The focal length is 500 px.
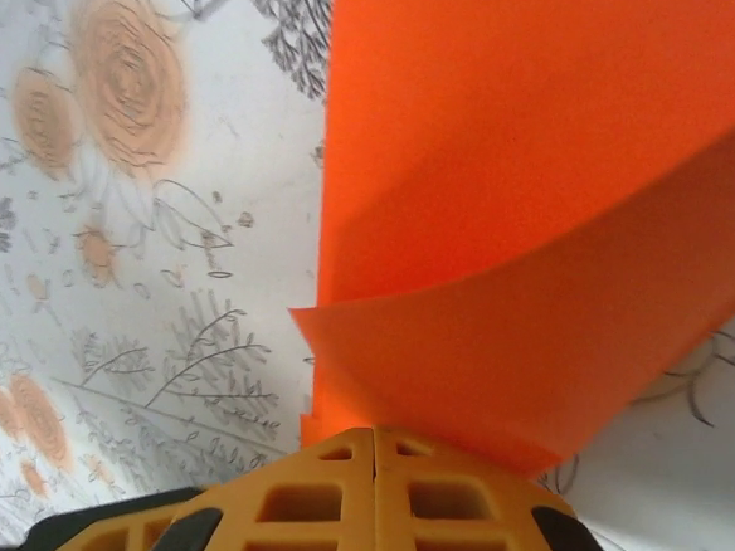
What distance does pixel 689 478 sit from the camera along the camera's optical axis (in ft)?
0.239

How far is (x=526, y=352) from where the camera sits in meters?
0.076

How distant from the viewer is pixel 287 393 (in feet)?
0.386

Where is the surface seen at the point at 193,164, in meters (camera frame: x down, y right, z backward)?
(-0.025, -0.038, -0.109)

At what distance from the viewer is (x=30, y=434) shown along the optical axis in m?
0.229

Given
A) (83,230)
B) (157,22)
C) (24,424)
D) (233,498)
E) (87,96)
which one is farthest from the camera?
(24,424)

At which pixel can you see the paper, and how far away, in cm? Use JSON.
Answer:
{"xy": [535, 223], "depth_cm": 7.3}

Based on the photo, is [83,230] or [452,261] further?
[83,230]

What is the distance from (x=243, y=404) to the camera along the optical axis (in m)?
0.129

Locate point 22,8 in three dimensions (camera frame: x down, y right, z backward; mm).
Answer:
(-68, -87, -125)

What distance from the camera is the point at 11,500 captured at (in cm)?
28.5

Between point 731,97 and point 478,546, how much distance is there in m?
0.060

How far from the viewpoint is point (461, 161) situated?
0.249 feet

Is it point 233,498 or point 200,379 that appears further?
point 200,379

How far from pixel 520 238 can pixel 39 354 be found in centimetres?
19.4

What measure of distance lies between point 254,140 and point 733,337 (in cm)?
8.5

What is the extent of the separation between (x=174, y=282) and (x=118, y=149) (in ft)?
0.117

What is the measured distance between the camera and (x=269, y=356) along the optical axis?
0.383 feet
